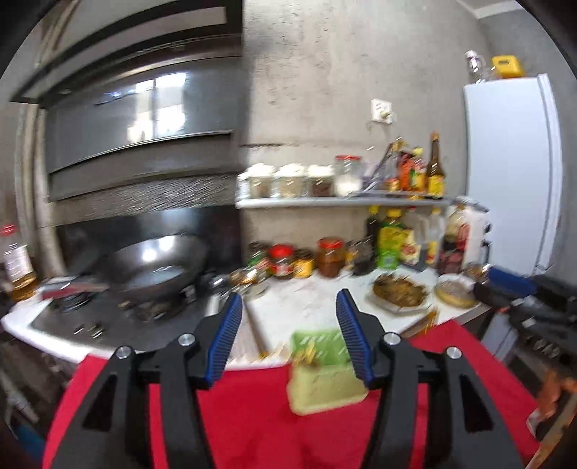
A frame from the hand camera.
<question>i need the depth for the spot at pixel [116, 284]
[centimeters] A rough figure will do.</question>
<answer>49 cm.</answer>
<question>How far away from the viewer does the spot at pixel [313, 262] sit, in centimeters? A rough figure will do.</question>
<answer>79 cm.</answer>
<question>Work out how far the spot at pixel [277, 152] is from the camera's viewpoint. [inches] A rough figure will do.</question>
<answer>27 in.</answer>
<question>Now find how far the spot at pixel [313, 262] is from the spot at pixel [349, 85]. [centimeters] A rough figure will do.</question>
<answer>68 cm.</answer>
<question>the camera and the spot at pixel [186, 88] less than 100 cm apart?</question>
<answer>Yes.</answer>
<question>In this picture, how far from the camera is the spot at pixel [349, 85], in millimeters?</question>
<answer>640 mm.</answer>
